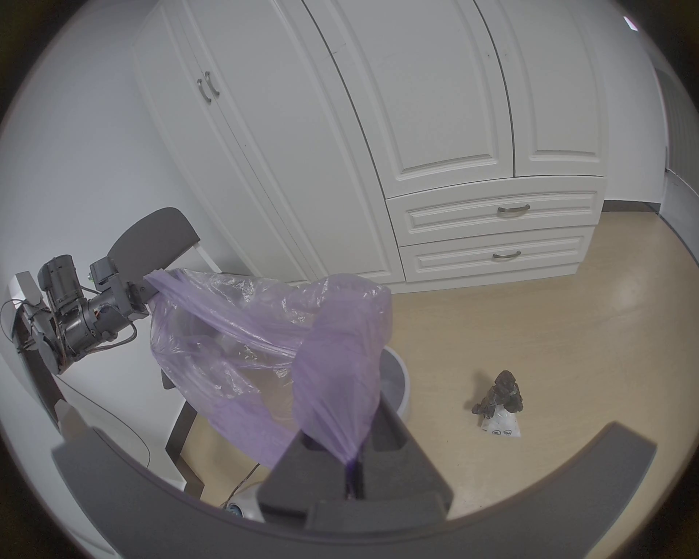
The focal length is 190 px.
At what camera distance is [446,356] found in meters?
0.57

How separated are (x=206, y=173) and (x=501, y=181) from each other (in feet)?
3.46

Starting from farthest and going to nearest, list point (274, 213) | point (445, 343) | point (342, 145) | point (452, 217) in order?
point (274, 213) → point (445, 343) → point (452, 217) → point (342, 145)

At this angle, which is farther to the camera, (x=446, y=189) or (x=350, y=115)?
(x=446, y=189)

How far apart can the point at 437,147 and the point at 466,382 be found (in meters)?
0.68

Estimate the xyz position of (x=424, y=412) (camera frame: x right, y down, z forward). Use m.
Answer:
(0.223, 0.392, 0.468)

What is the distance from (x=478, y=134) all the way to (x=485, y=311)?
1.941 feet

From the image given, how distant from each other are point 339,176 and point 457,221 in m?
0.40

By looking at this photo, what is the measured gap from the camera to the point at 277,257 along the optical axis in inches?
33.51

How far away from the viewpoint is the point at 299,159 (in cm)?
51.7

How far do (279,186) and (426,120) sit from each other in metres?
0.50

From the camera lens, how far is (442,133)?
15.00 inches

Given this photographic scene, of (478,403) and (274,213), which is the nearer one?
(478,403)

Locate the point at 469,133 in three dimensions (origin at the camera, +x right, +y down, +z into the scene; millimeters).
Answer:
(310, -382, 358)

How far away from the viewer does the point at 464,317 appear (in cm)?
63.9

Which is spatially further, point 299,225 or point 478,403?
point 299,225

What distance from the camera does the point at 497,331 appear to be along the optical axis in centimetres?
54.5

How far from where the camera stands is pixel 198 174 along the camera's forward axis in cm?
60.1

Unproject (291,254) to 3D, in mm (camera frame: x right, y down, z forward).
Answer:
(-260, -117, 820)

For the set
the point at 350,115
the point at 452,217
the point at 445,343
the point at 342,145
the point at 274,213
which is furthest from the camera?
the point at 274,213

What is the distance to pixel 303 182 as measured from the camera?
57.0cm

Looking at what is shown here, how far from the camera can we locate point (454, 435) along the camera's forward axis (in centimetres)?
38.6

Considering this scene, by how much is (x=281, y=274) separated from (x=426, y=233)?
711 mm
